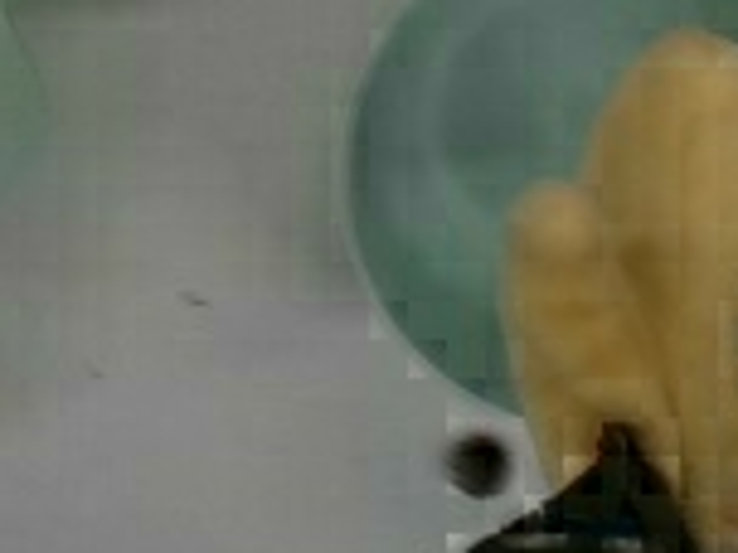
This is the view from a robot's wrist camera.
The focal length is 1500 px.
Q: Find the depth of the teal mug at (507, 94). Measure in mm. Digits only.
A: 392
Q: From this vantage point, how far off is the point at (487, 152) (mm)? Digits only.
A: 392
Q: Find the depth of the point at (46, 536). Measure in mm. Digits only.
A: 410
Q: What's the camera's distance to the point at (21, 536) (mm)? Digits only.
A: 411
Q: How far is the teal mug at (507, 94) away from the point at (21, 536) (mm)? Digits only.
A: 175
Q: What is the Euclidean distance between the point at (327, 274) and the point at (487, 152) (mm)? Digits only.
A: 56
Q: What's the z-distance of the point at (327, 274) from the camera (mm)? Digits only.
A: 409
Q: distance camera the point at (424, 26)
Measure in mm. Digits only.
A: 390
